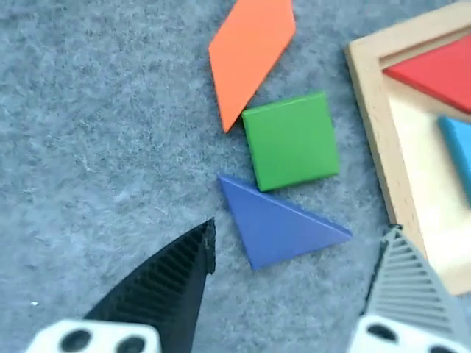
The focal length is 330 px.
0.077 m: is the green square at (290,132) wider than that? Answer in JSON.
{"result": false}
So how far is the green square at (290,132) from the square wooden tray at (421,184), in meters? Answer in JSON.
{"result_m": 0.063}
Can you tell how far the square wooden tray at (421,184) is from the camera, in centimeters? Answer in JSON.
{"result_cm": 14.4}
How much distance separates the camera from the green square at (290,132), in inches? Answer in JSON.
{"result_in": 5.3}
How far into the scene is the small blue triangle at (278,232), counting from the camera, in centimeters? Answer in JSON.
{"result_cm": 14.4}
